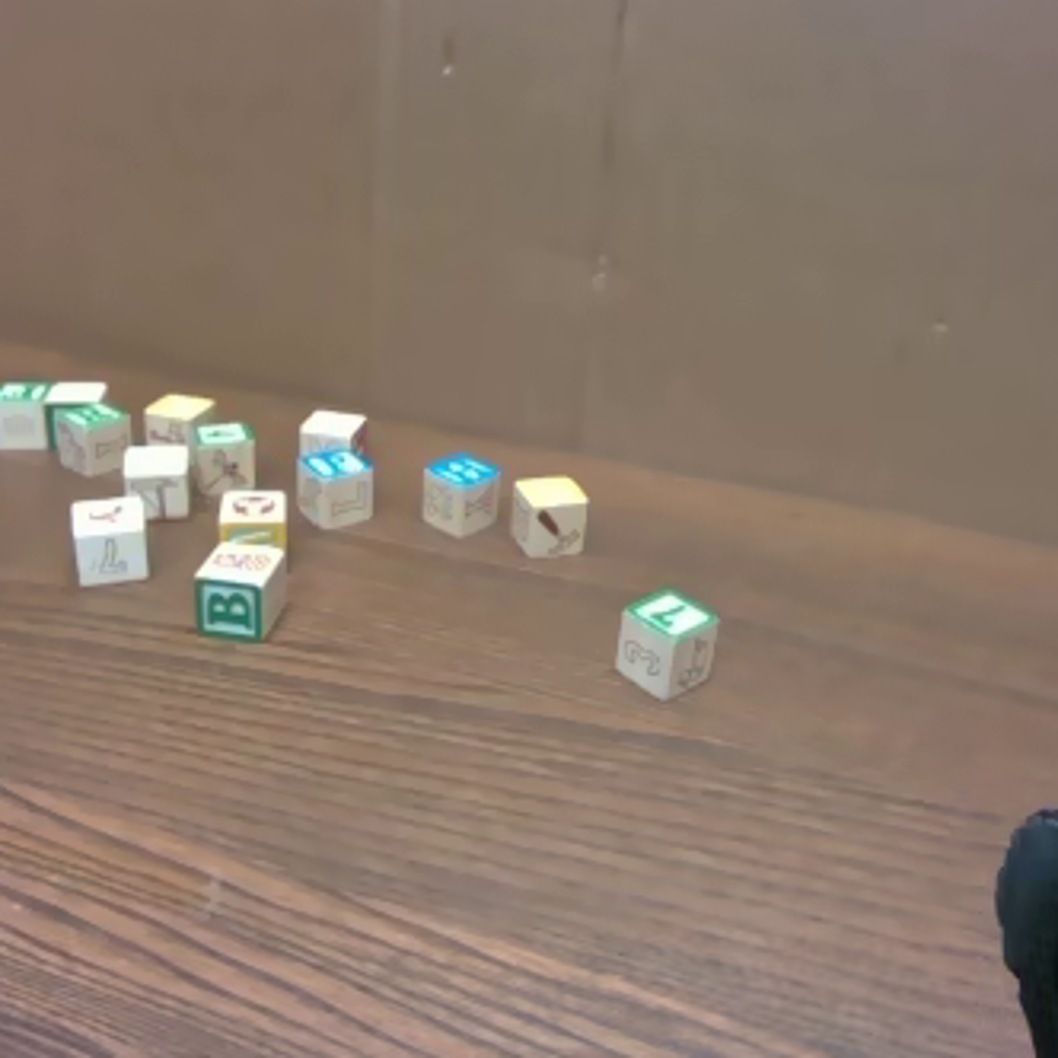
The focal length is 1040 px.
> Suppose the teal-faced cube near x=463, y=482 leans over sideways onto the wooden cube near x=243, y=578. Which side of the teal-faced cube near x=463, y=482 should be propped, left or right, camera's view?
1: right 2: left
2
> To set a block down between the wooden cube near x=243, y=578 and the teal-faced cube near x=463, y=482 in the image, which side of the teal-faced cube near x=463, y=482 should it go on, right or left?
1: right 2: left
2
